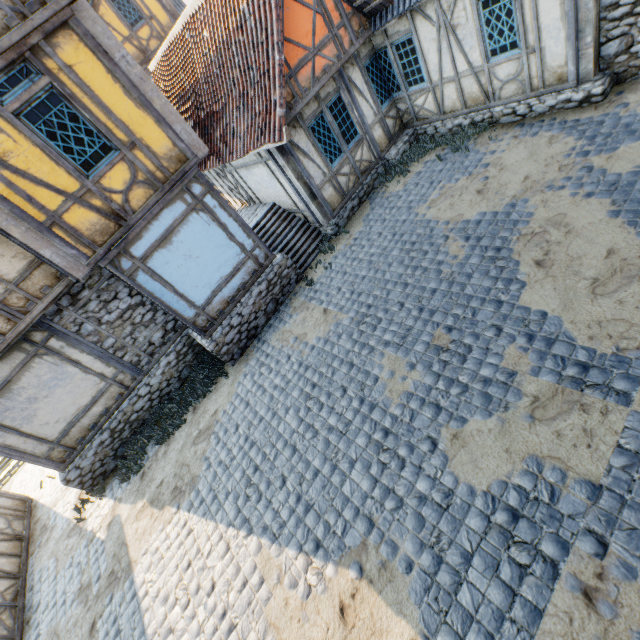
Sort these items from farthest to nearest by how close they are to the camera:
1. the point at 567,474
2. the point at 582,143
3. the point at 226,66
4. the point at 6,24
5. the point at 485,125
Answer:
the point at 485,125
the point at 226,66
the point at 582,143
the point at 6,24
the point at 567,474

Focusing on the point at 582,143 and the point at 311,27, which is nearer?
the point at 582,143

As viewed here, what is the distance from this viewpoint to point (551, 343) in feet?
15.7

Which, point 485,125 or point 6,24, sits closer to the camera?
point 6,24

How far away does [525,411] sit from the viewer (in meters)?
4.46

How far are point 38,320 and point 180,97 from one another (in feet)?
28.4

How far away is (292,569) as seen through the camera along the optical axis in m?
4.91

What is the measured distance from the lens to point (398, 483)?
481 cm

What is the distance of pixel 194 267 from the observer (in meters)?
7.88

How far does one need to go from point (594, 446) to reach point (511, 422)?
2.91 feet

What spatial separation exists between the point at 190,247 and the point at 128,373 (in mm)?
4110

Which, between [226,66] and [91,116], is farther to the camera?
[226,66]

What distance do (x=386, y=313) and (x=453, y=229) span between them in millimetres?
2561

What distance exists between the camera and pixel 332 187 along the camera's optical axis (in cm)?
963

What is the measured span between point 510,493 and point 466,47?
9901 millimetres

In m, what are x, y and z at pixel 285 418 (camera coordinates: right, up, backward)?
(-0.73, -2.08, -6.77)

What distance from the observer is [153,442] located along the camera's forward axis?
8.87 meters

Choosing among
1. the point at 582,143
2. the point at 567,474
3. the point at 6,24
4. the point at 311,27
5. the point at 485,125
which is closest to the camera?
the point at 567,474

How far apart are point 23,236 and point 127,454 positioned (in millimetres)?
6068

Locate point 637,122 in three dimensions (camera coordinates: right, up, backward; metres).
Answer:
(6.26, 3.90, -6.31)

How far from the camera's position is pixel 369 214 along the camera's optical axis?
31.9ft

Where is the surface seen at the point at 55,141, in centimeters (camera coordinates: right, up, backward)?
(-486, 328, -588)

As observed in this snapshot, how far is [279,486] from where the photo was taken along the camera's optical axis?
232 inches
